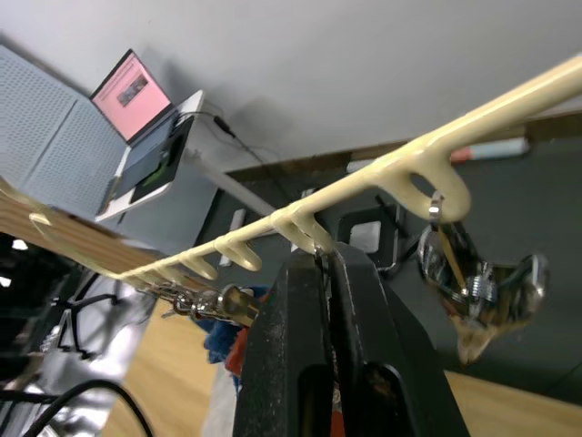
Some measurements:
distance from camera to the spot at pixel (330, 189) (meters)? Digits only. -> 0.085
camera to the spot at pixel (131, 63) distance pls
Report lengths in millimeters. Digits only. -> 1097
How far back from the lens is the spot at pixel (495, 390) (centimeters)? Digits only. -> 26.5
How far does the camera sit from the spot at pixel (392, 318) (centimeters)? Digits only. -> 6.7
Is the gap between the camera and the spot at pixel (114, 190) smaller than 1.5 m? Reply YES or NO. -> YES
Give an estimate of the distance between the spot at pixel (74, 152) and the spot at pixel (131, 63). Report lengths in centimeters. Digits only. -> 60.2
